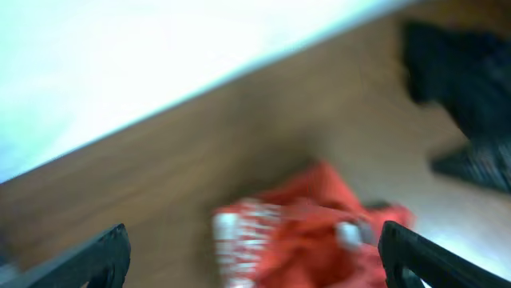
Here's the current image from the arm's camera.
gripper to the cloth near (283,250): go left or go right?
Right.

How far away does the cloth near (283,250) sit from the point where this was shot, in cm?
34.7 centimetres.

